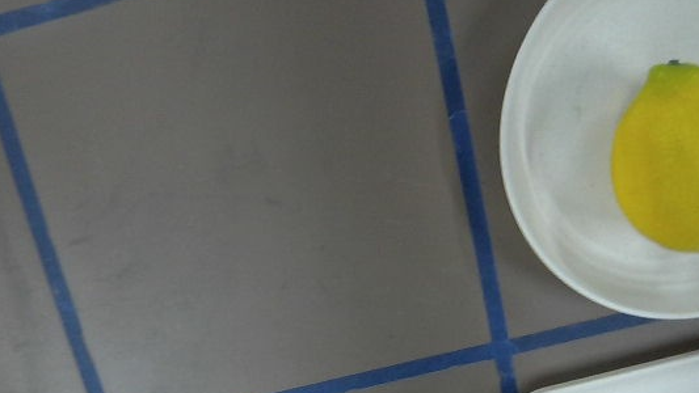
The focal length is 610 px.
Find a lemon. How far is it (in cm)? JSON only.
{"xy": [673, 142], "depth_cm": 26.9}
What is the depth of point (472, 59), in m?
0.317
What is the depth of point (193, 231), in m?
0.338
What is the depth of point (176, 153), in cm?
32.9
